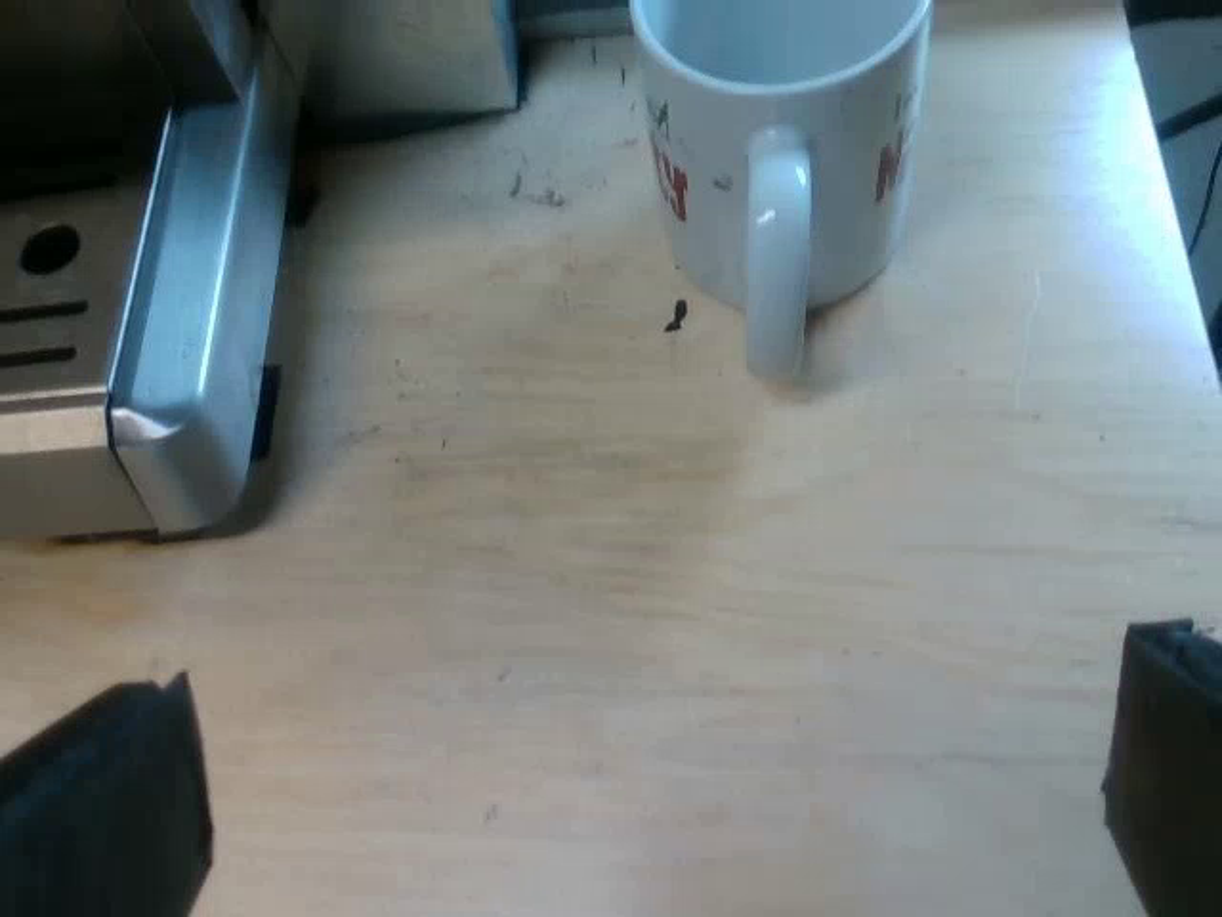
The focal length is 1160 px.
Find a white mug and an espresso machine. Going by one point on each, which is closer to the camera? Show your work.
White mug: pixel (783, 104), depth ≈ 31.1 cm
Espresso machine: pixel (149, 109), depth ≈ 38.4 cm
Compare the depths: 31.1 < 38.4
Closer: white mug
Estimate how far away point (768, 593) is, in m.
0.343
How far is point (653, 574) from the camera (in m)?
0.350
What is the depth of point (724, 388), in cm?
37.9
